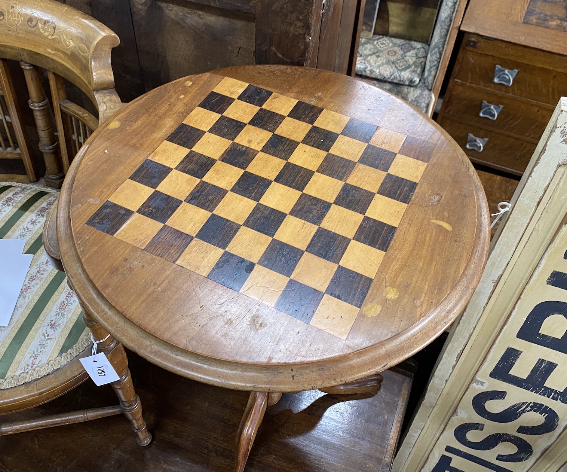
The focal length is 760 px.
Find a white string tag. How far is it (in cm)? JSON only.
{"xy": [99, 366], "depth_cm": 110.6}
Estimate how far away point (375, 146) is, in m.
1.176
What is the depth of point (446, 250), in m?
1.024
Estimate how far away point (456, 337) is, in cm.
126.2
